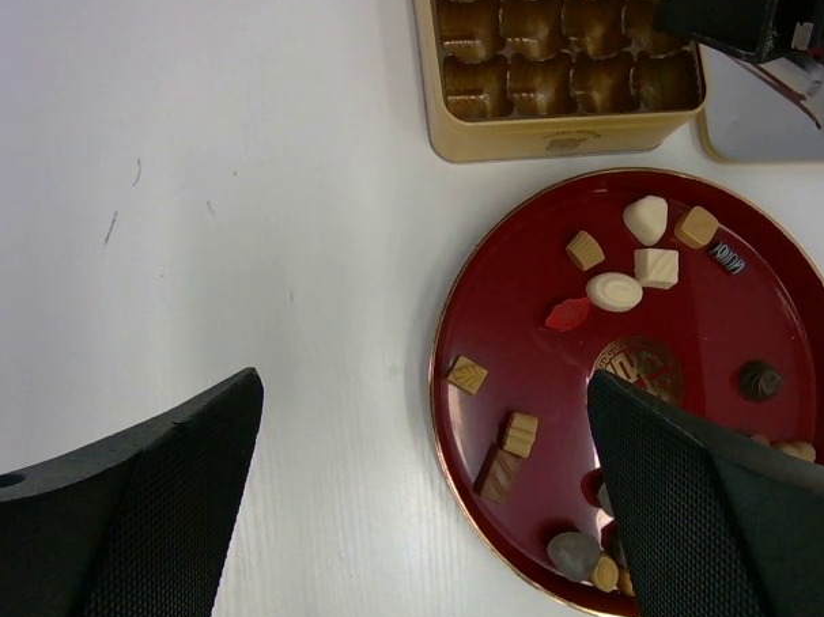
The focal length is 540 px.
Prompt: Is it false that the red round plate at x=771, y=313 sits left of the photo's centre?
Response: yes

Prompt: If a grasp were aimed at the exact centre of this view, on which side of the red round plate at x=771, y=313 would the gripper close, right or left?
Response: left

